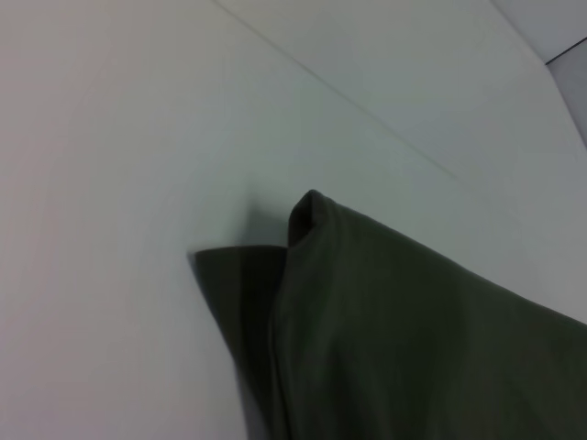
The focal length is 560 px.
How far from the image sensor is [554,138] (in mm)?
841

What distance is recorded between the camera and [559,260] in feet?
1.876

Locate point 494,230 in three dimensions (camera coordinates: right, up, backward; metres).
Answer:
(0.177, -0.006, -0.479)

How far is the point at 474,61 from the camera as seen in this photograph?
2.314 feet

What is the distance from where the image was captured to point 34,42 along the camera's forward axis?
0.217 m

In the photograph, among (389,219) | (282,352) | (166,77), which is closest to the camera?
(282,352)

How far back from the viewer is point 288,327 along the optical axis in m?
0.230

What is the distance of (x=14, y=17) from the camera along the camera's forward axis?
21.5 cm

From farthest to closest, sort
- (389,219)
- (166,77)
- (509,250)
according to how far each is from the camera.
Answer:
1. (509,250)
2. (389,219)
3. (166,77)

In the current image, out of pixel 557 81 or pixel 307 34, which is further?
pixel 557 81

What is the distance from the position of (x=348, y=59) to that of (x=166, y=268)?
0.903ft

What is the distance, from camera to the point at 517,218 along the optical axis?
537 millimetres

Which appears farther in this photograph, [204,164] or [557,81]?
[557,81]

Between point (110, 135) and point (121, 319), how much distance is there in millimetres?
77

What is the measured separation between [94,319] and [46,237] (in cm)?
3.1

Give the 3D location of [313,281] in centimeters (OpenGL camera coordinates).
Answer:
(1.2, -2.6, -24.9)

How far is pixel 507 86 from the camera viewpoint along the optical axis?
77.3cm

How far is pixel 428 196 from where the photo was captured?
41.4 cm

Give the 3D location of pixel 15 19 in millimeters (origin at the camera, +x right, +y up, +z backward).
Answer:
(-104, 78, -215)

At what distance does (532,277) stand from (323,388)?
325 mm

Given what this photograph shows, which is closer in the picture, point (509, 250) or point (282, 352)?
point (282, 352)

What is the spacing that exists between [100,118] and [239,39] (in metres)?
0.132

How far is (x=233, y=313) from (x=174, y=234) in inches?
1.55
